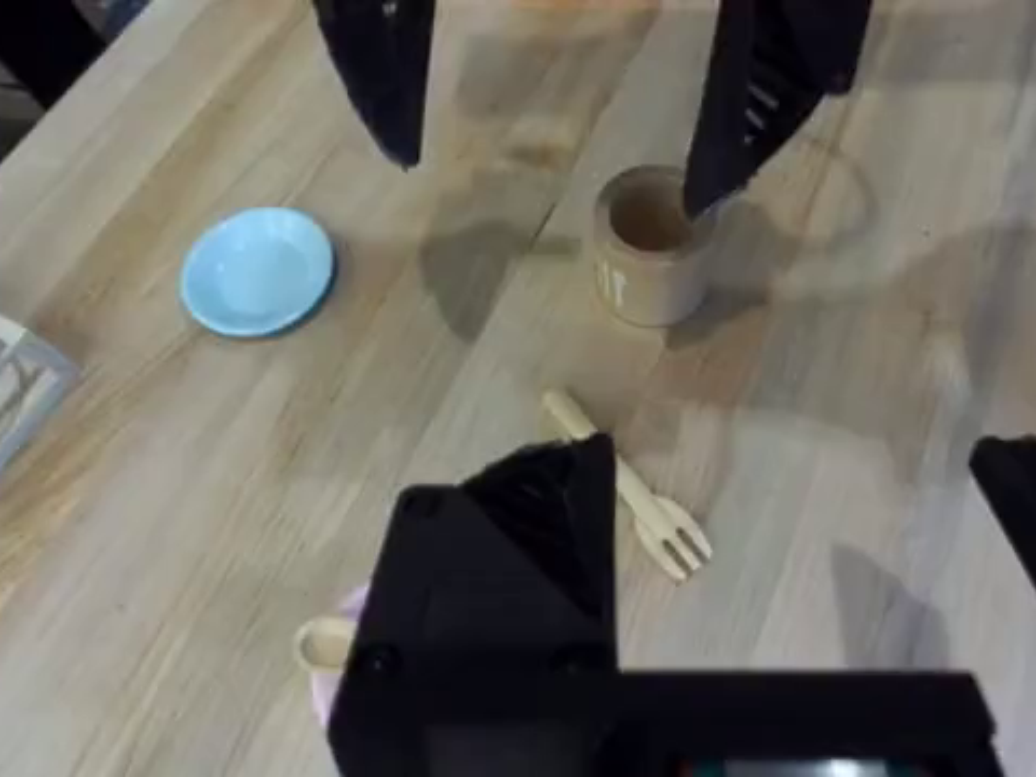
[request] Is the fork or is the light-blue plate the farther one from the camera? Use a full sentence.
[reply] Comparing the light-blue plate and the fork, the more distant object is the light-blue plate.
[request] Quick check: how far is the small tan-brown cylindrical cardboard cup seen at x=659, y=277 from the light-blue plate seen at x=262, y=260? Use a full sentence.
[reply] The small tan-brown cylindrical cardboard cup seen at x=659, y=277 and the light-blue plate seen at x=262, y=260 sit about 8.7 inches from each other.
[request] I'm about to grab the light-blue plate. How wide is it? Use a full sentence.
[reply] The light-blue plate measures 3.2 inches across.
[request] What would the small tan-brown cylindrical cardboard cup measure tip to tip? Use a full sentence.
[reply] In real life, the small tan-brown cylindrical cardboard cup is about 3.1 inches long.
